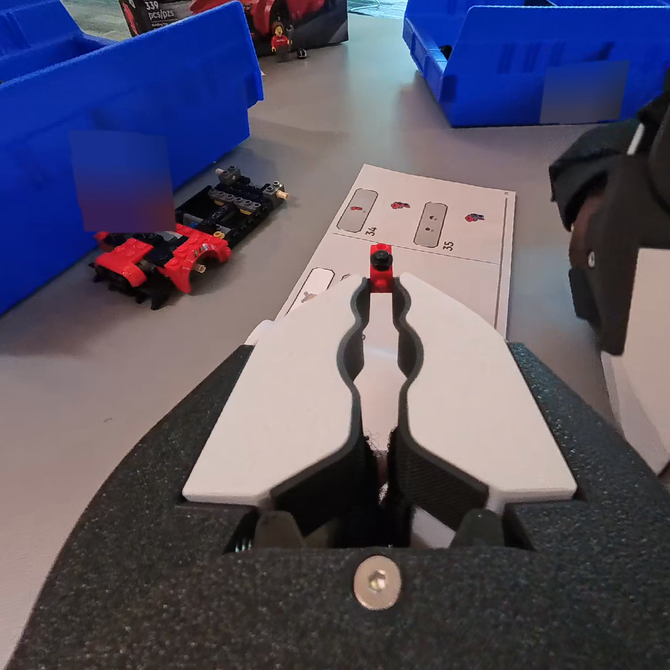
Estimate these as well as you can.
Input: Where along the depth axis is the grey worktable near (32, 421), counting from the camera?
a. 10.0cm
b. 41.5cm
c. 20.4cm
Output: c
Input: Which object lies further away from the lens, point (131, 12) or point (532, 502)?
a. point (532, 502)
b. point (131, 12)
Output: b
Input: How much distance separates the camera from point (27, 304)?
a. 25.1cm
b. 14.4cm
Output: a
